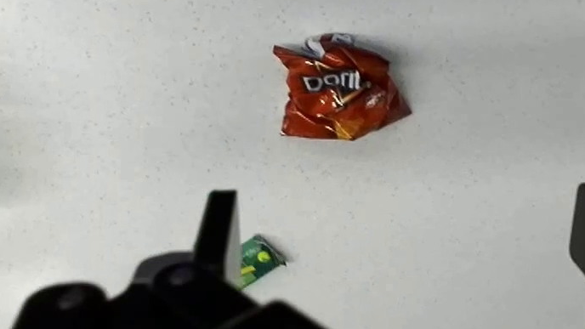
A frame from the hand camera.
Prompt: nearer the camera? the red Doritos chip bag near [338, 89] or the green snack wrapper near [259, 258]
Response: red Doritos chip bag

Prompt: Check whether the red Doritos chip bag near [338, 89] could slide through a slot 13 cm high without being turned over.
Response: yes

